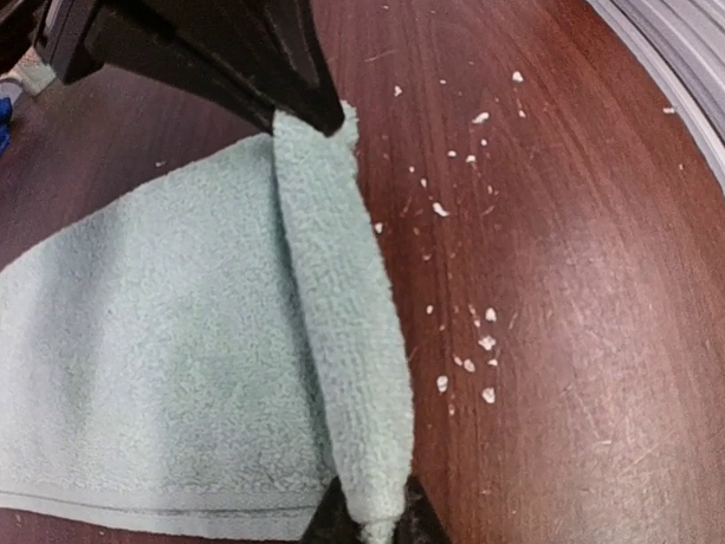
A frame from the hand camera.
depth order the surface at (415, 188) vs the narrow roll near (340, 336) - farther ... the surface at (415, 188)
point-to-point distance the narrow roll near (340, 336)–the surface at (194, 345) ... 0.059 m
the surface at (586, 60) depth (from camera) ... 0.147 m
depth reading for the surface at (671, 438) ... 0.079 m
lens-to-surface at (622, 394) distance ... 0.089 m
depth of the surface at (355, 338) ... 0.081 m
